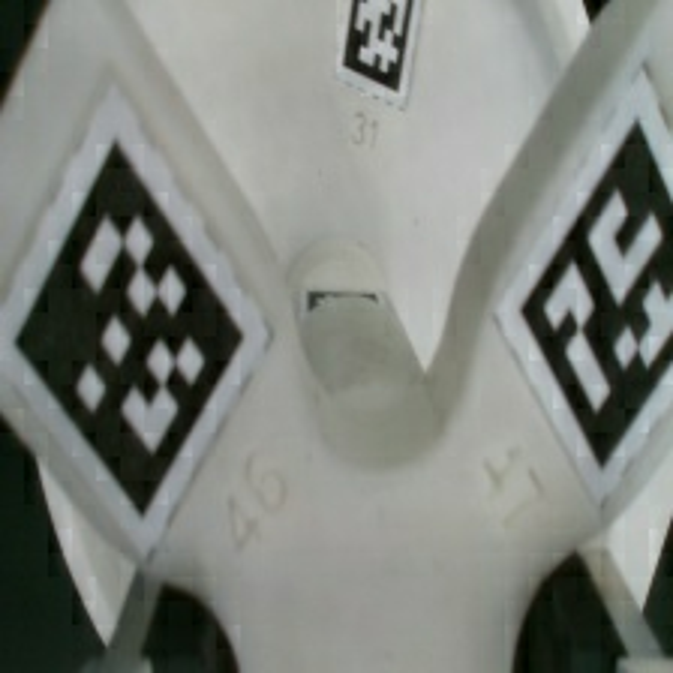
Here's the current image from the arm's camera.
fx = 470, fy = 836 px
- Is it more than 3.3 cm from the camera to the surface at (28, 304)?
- yes
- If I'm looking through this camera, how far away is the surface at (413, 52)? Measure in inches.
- about 6 in
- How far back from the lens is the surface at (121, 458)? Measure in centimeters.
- about 6 cm
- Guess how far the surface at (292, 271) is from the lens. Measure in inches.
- about 7 in
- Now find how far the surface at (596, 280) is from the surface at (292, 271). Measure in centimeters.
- about 12 cm
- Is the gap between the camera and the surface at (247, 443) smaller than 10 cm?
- yes
